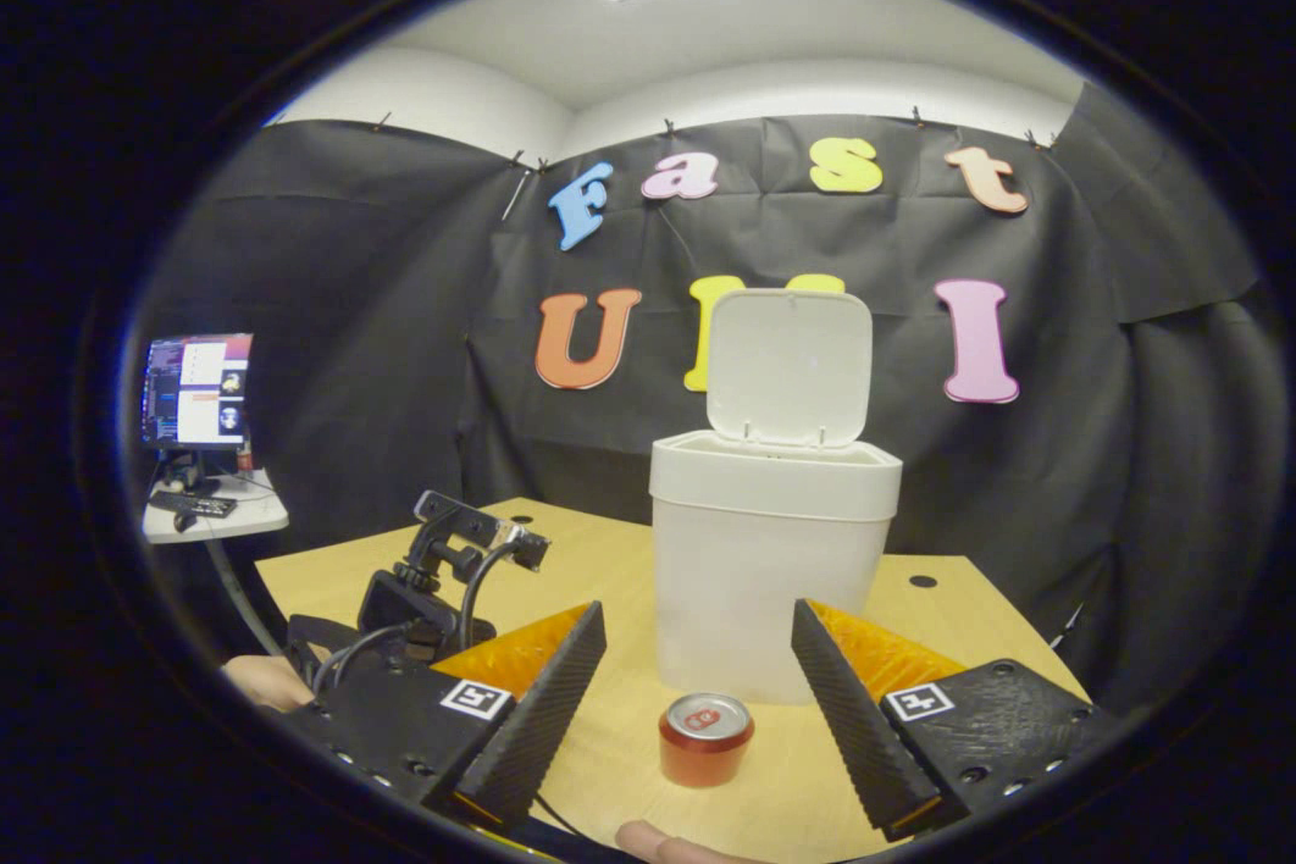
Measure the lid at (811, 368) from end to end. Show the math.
Actual size ≈ 19.6 cm
Edge pixels: (707, 361), (871, 372)
Size in the image = √((871 − 707)² + (372 − 361)²) = 164 px
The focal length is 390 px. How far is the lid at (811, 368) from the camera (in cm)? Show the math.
Distance = focal length × actual size / size in the image = 390 × 19.6 / 164 = 46.6 cm
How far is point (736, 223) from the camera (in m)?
0.832
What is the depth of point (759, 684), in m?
0.293
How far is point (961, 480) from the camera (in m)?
0.663
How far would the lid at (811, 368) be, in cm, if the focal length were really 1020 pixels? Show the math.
Distance = focal length × actual size / size in the image = 1020 × 19.6 / 164 = 121.9 cm
